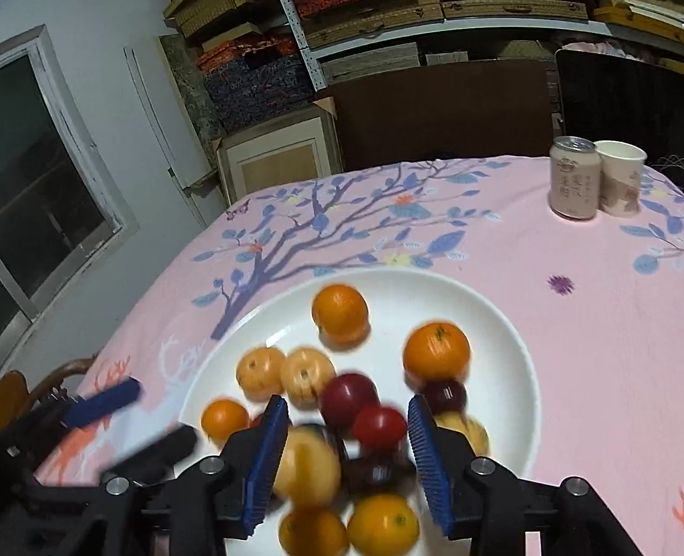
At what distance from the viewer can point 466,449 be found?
3.14 inches

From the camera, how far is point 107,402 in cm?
16.0

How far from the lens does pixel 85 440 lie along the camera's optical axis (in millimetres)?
267

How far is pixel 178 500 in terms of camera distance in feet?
0.184

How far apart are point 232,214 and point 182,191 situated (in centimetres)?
99.3

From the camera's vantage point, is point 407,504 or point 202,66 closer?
point 407,504

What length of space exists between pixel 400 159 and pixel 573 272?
1.083 meters

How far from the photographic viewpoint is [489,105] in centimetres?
99.4

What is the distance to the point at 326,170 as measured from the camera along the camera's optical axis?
51.82 inches

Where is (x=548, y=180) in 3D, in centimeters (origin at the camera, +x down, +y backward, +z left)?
(-15.2, -39.7, -29.6)

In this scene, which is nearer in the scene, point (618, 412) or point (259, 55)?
point (618, 412)

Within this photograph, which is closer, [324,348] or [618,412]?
[618,412]

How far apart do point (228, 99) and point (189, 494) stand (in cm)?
176.1

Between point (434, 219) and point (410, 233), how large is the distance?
1.53 inches

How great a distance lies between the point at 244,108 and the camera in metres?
1.438

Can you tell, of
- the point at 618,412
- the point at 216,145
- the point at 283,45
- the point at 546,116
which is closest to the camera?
the point at 618,412

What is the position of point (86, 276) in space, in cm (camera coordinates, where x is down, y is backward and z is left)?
(-4.3, -102.7, 101.5)

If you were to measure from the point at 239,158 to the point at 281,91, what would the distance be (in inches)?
14.69

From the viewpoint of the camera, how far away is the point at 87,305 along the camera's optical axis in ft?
3.360

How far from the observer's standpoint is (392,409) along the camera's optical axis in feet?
0.569

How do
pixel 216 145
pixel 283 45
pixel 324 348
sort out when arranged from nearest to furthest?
1. pixel 324 348
2. pixel 283 45
3. pixel 216 145

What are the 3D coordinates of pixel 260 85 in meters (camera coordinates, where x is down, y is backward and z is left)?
(-0.919, -1.337, 0.381)

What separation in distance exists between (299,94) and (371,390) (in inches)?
57.19
